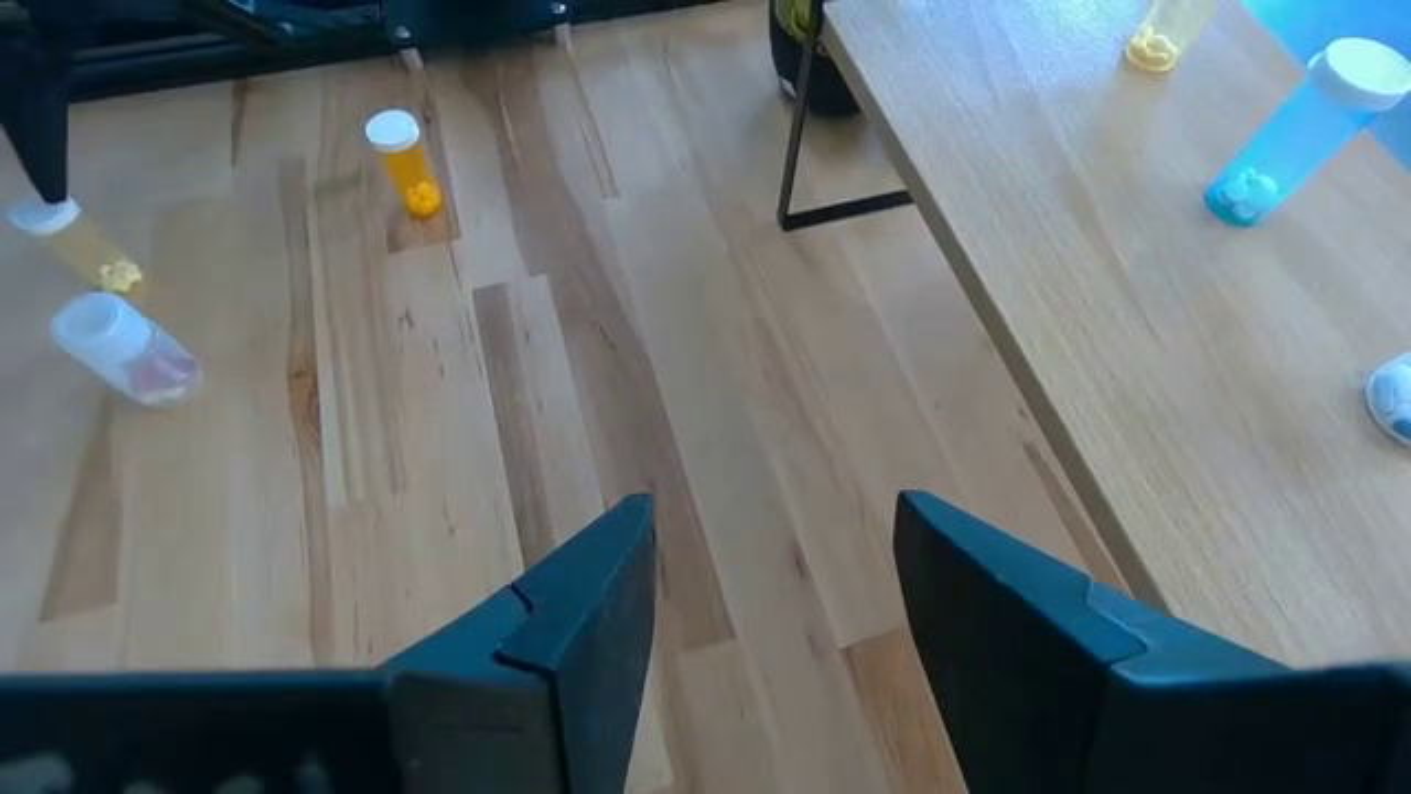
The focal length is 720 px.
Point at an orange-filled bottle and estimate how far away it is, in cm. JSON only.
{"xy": [393, 131], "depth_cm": 38.7}
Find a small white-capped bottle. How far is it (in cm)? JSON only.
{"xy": [111, 338], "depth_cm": 32.3}
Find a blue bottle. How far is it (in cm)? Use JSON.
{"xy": [1354, 87], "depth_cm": 21.6}
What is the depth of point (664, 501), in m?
0.36
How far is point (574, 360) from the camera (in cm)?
39.6
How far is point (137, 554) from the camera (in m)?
0.34
